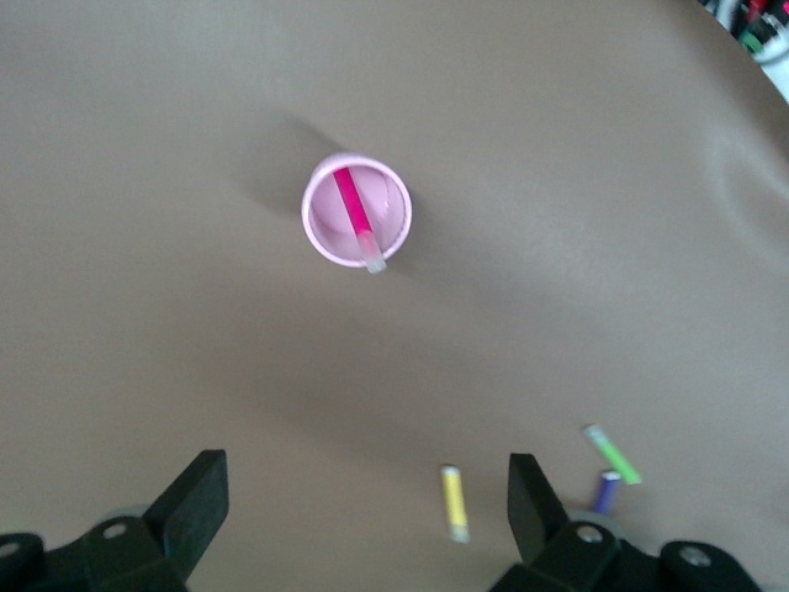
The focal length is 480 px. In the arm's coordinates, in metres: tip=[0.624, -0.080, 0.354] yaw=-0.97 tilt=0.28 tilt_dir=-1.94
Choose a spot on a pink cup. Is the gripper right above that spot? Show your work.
Pink cup: at (385, 196)
Where the gripper would land: (332, 256)
Error right in the image ~ 0.056 m
Error up in the image ~ 0.060 m
Image right, in the arm's axes = (cos(yaw), sin(yaw)) = (cos(-0.97), sin(-0.97)) = (0.565, -0.825)
Image up, in the arm's axes = (-sin(yaw), cos(yaw)) = (0.825, 0.565)
Move = error right * image right + error up * image up = 0.056 * (0.565, -0.825) + 0.060 * (0.825, 0.565) = (0.081, -0.012) m
Target = tip + move = (0.624, -0.080) + (0.081, -0.012) = (0.705, -0.092) m
Distance to move = sqrt(0.081**2 + (-0.012)**2) = 0.082 m
Lined up (within 0.02 m)? 0.082 >= 0.02, so no
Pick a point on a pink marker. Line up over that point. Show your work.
Pink marker: at (371, 252)
Where the gripper would land: (332, 256)
Error right in the image ~ 0.031 m
Error up in the image ~ 0.025 m
Image right, in the arm's axes = (cos(yaw), sin(yaw)) = (cos(-0.97), sin(-0.97)) = (0.565, -0.825)
Image up, in the arm's axes = (-sin(yaw), cos(yaw)) = (0.825, 0.565)
Move = error right * image right + error up * image up = 0.031 * (0.565, -0.825) + 0.025 * (0.825, 0.565) = (0.038, -0.011) m
Target = tip + move = (0.624, -0.080) + (0.038, -0.011) = (0.662, -0.091) m
Distance to move = sqrt(0.038**2 + (-0.011)**2) = 0.040 m
Lined up before moving (within 0.02 m)? 0.040 >= 0.02, so no
